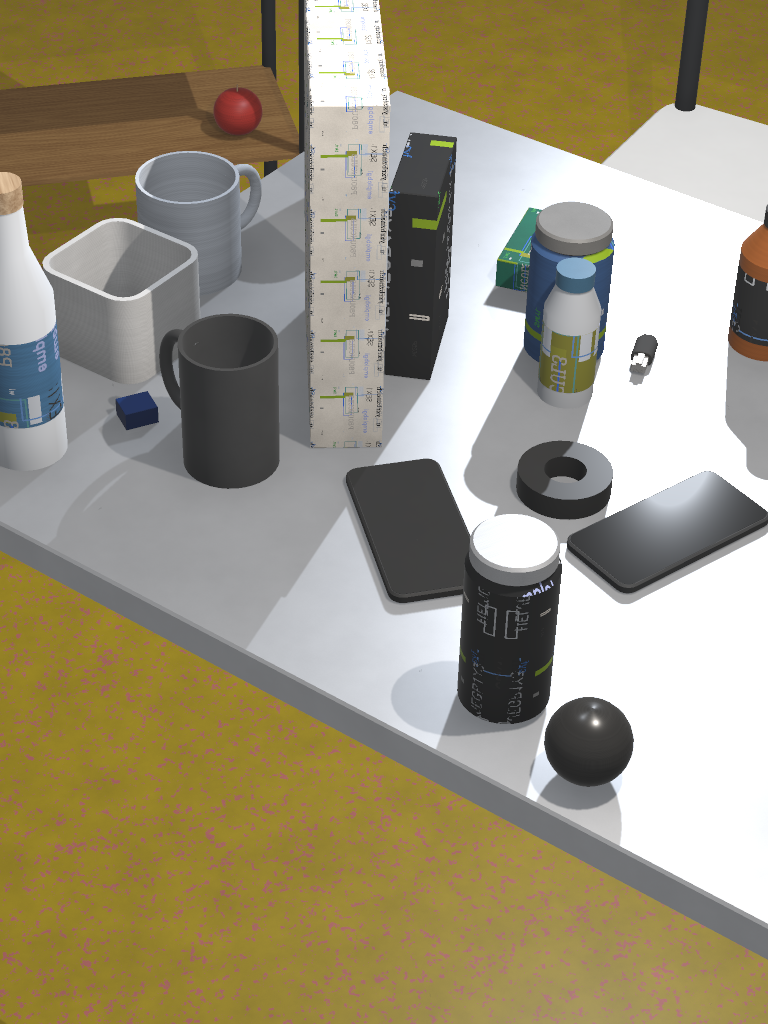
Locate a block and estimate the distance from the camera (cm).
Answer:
[137,410], 162.9 cm

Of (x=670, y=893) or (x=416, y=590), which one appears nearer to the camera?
(x=670, y=893)

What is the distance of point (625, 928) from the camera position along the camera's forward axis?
7.700ft

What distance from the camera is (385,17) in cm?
406.8

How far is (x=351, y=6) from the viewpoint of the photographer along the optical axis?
1.55 m

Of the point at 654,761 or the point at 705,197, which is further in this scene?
the point at 705,197

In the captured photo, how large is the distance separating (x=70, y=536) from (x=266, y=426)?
0.540 feet

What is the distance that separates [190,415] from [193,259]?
0.593 feet

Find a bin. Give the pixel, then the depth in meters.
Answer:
(122, 323), 1.644 meters

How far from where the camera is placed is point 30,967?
90.09 inches

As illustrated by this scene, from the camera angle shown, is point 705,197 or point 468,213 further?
point 705,197

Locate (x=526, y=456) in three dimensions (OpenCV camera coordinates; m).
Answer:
(0.107, -0.042, 1.588)

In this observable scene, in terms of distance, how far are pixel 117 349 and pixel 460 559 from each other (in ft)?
1.13

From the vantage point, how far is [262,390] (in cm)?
153.7

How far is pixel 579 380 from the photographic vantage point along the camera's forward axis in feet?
5.42

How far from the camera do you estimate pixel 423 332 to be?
1665 mm

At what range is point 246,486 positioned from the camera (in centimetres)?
158.2

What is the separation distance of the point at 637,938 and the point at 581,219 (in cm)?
98.7

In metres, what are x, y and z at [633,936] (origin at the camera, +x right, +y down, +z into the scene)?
(0.276, 0.469, 2.339)
